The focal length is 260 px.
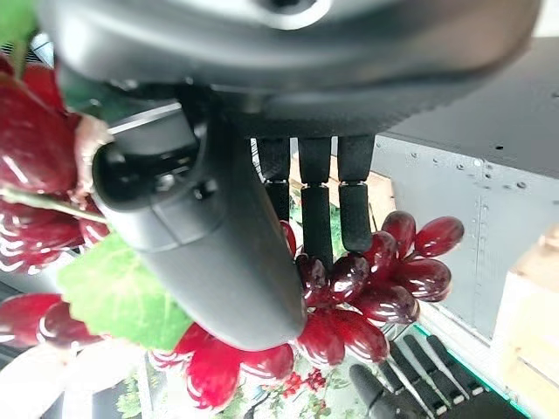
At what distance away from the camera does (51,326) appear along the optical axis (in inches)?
4.36

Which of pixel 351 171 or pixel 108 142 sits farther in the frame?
pixel 351 171

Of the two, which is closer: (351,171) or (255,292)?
(255,292)

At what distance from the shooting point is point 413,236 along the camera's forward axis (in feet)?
0.487

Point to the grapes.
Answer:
[382,277]

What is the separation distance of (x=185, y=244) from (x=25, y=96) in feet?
0.299

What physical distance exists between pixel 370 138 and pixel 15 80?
0.142 metres

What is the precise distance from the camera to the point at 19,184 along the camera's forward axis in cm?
9.5

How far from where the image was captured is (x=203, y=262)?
0.221ft

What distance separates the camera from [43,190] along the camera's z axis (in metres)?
0.099

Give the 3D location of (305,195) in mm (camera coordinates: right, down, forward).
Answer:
(15, -12, 147)

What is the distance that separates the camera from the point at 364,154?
126mm

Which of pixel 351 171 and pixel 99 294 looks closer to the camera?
pixel 99 294

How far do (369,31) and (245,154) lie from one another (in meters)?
0.035

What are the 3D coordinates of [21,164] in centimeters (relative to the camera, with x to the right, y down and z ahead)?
(-9.3, -1.9, 9.4)

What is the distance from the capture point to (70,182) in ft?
0.330

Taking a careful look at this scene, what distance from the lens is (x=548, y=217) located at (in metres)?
0.362

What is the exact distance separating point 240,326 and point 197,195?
0.049 m
